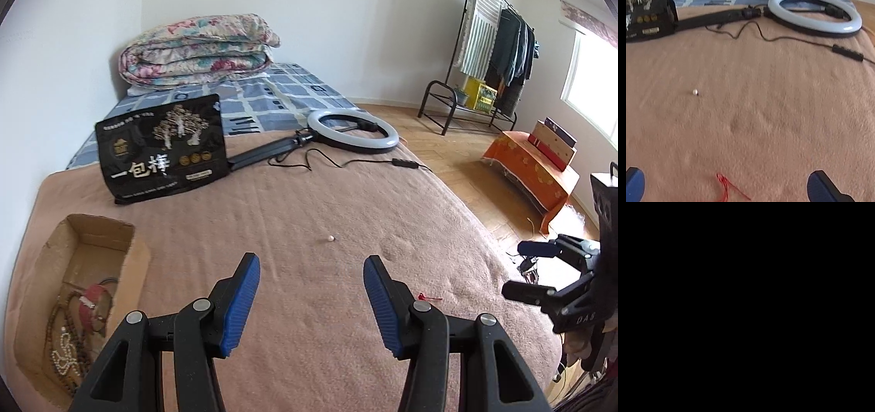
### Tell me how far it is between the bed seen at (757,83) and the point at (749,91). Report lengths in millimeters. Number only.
23

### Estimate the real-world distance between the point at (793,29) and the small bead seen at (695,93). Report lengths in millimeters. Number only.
276

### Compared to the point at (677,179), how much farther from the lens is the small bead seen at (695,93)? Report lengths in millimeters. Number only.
91

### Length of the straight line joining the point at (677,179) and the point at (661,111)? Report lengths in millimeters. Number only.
122

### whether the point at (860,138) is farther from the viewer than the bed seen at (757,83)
no

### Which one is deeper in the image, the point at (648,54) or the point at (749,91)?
point at (648,54)

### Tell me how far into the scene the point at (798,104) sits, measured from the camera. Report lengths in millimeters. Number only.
328

